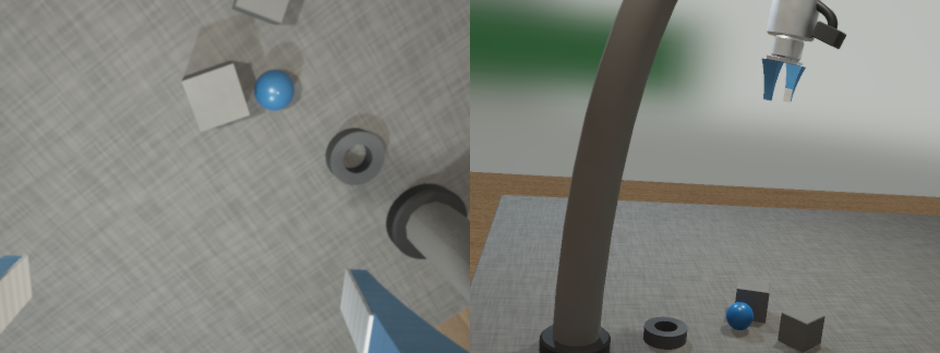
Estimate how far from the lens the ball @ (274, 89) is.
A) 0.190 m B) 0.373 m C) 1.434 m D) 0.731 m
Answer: B) 0.373 m
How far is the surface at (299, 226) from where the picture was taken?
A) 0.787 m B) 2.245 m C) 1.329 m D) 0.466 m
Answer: D) 0.466 m
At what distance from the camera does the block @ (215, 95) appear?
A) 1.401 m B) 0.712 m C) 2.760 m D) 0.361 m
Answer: D) 0.361 m
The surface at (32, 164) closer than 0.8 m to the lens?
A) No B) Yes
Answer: B) Yes
